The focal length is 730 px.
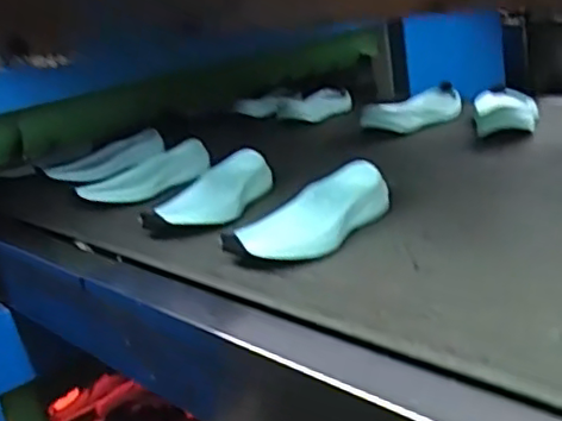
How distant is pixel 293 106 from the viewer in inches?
49.46

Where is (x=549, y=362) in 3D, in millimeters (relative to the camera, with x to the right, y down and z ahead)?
(160, 90, 430)

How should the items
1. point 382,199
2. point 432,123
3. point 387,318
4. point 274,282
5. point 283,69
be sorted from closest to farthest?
point 387,318 → point 274,282 → point 382,199 → point 432,123 → point 283,69

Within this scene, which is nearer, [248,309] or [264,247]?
[248,309]

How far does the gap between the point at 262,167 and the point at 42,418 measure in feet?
1.572

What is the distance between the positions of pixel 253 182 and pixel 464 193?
0.245 meters

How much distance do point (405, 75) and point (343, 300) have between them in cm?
90.9

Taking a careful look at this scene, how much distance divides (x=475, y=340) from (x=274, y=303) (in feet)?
0.533

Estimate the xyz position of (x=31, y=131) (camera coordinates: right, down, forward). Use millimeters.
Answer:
(-332, -106, 972)

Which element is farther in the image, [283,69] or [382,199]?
[283,69]

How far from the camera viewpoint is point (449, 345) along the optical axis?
1.524 ft

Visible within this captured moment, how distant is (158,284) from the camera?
0.640m

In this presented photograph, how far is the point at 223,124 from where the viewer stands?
1113 mm

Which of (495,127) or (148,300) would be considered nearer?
(148,300)

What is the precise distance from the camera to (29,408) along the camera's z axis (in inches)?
38.67

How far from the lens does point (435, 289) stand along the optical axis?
1.821ft

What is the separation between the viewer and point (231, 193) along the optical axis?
0.825m

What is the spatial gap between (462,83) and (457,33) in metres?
0.097

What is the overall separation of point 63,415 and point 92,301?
840 mm

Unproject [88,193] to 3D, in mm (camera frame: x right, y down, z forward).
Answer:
(-242, -22, 917)

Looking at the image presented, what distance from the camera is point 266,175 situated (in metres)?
0.884

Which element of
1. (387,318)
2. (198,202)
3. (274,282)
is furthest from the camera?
(198,202)

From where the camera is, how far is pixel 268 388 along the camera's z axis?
646 millimetres
